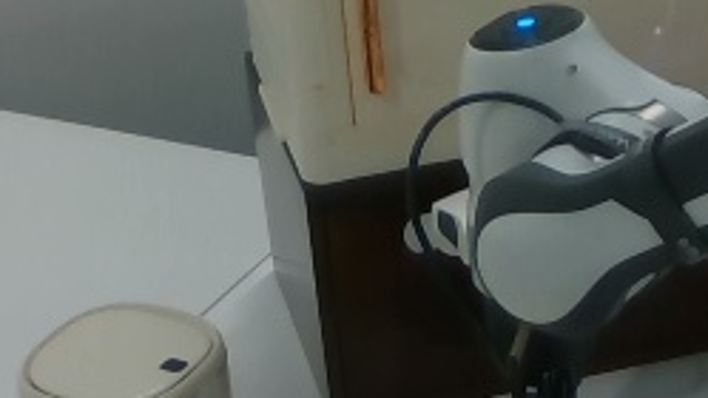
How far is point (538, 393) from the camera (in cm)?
112.5
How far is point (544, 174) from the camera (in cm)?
92.8
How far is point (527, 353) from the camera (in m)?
1.111
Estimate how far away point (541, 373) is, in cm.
111.8
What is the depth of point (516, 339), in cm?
110.9
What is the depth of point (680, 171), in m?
0.851
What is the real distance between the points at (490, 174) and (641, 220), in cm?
17.7
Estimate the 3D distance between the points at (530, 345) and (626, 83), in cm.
19.8
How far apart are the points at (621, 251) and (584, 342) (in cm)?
23.0
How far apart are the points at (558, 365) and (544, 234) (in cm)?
21.8
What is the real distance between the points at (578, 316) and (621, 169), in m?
0.096
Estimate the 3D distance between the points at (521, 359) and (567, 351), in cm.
3.0
